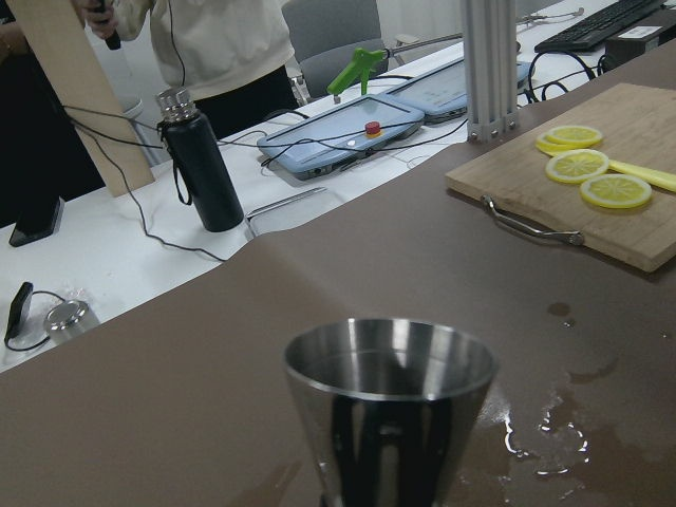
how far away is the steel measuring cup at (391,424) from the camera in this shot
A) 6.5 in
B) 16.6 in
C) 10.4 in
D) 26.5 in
A
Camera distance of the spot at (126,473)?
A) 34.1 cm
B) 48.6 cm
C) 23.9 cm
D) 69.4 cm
A
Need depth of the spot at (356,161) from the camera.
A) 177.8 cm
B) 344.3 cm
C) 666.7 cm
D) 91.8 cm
D
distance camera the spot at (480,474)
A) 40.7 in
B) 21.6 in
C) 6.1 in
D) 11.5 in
D
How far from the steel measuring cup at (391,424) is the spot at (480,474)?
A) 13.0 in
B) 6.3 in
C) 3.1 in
B
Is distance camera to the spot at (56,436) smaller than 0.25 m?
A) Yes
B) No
B
